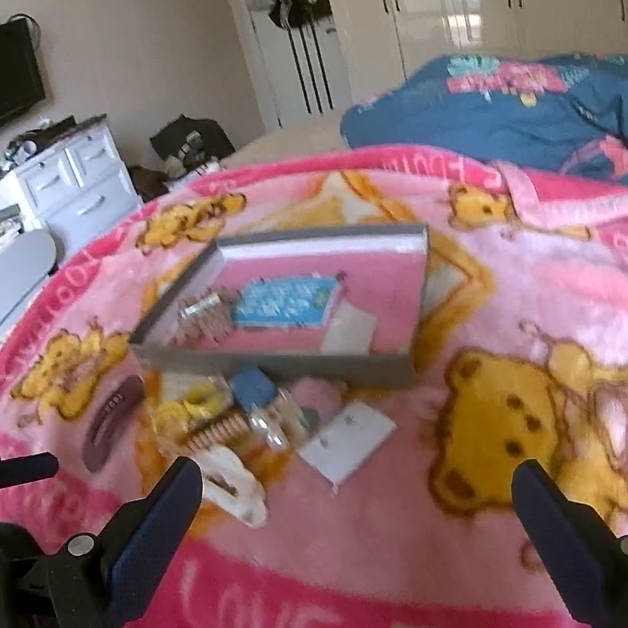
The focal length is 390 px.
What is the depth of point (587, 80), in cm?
43.4
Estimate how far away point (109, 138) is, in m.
1.27
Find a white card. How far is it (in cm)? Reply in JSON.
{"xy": [358, 430], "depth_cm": 27.9}
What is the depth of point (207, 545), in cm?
23.8
